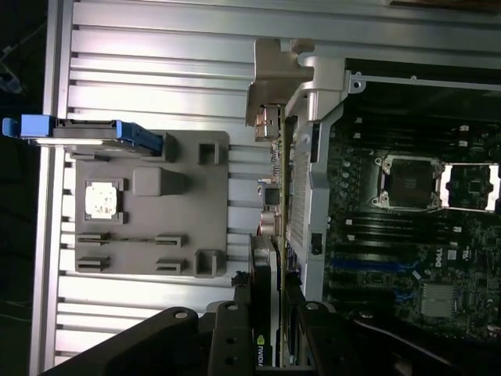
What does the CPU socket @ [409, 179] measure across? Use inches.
3.3 inches
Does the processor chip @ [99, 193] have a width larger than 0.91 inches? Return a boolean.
True
